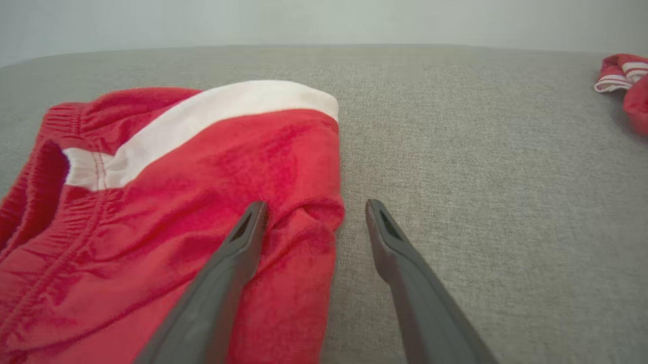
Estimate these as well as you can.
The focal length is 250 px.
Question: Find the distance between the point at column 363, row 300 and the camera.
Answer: 4.1 in.

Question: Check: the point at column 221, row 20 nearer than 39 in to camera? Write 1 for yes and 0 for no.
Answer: 1

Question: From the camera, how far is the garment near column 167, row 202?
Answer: 4.1 in.

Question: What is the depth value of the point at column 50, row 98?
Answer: 8.8 in.

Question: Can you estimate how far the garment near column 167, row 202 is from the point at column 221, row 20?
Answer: 17.6 in.

